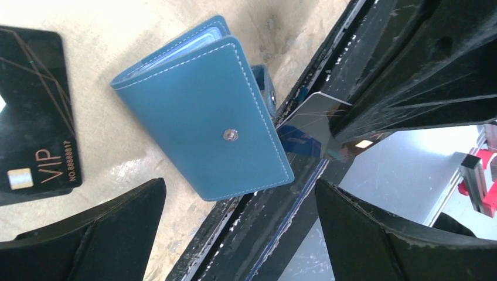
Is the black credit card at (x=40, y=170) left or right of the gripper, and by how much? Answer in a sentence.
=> Seen from the wrist camera, the black credit card at (x=40, y=170) is offset from the fingertips by 4.2 inches left.
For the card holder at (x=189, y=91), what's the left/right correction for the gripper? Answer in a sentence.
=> Compared with the fingertips, the card holder at (x=189, y=91) sits off to the side by 1.0 inches left.
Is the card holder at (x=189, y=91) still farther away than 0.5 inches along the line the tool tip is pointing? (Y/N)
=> Y
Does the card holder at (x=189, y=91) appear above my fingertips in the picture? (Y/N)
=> Y.
